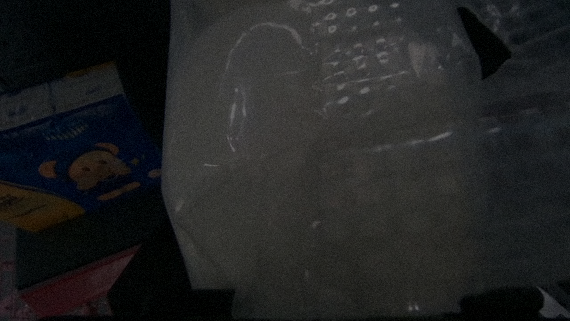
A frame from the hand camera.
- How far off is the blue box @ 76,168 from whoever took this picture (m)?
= 0.275
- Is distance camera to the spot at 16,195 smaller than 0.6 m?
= yes
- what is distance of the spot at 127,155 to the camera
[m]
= 0.290
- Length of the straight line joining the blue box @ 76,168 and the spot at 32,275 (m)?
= 0.135
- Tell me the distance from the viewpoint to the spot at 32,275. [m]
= 0.306
